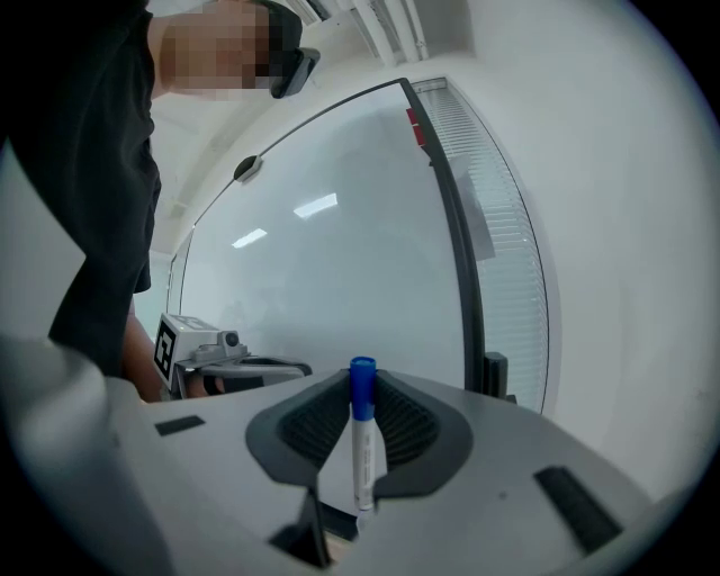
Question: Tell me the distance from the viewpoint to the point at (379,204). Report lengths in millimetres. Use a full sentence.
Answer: The camera sees the point at (379,204) at a depth of 231 millimetres.

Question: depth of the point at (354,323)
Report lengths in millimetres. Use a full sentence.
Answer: The depth of the point at (354,323) is 221 millimetres.

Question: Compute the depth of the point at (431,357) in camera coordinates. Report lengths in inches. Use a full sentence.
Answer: The range from the camera to the point at (431,357) is 6.8 inches.

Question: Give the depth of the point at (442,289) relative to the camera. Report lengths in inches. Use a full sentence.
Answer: The point at (442,289) sits 7.1 inches from the camera.

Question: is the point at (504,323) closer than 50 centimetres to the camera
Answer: Yes.

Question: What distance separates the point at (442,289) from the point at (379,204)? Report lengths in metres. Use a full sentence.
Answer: Taking depth into account, the point at (442,289) and the point at (379,204) are 0.148 metres apart.

